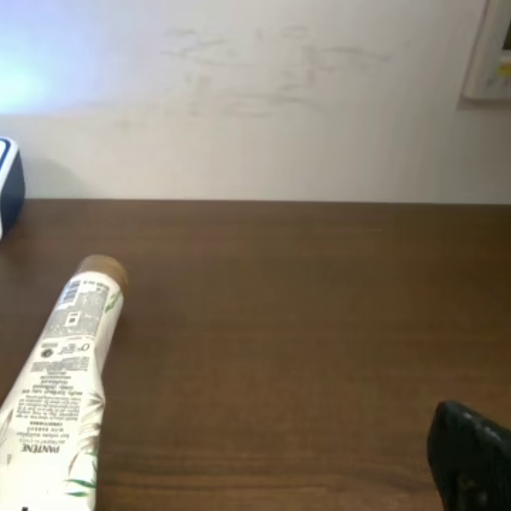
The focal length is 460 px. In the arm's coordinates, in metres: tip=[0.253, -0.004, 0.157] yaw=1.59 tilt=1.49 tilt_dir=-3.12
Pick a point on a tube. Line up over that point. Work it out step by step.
Tube: pixel (37, 467)
Going straight down, the gripper lands: below the picture
Error right in the picture ≈ -0.087 m
Error up in the picture ≈ 0.093 m
Picture right, in the arm's axes = (cos(yaw), sin(yaw)) = (cos(1.59), sin(1.59)) = (-0.019, 1.000)
Picture up, in the arm's axes = (-sin(yaw), cos(yaw)) = (-1.000, -0.019)
Move = error right · picture right + error up · picture up = -0.087 · (-0.019, 1.000) + 0.093 · (-1.000, -0.019) = (-0.091, -0.089) m
New position = tip + move = (0.253, -0.004) + (-0.091, -0.089) = (0.162, -0.093) m
Distance to move = √((-0.091)² + (-0.089)²) = 0.127 m
Lined up to begin with (within 0.02 m)? 0.127 ≥ 0.02, so no
